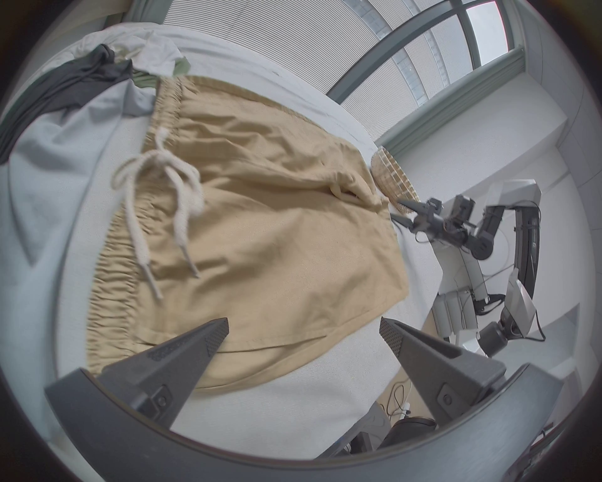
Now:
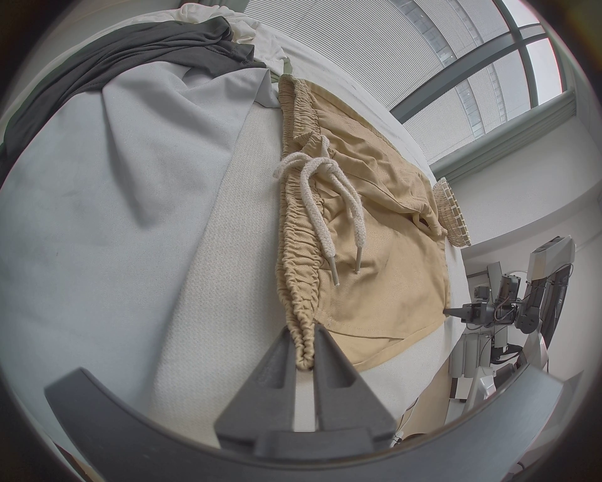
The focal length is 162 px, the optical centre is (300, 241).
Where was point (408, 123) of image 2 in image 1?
[347, 100]
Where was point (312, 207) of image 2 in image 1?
[128, 213]
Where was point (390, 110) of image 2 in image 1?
[327, 91]
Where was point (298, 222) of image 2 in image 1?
[116, 235]
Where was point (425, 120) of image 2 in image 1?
[363, 97]
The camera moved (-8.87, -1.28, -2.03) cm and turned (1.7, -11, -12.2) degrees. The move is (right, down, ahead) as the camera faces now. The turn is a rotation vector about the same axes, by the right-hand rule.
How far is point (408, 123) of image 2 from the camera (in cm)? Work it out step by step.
Same point in image 1: (347, 100)
Lens distortion: too large to triangulate
Estimated depth ≈ 102.2 cm
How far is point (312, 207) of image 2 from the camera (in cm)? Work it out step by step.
Same point in image 1: (128, 213)
Lens distortion: too large to triangulate
Estimated depth ≈ 10.6 cm
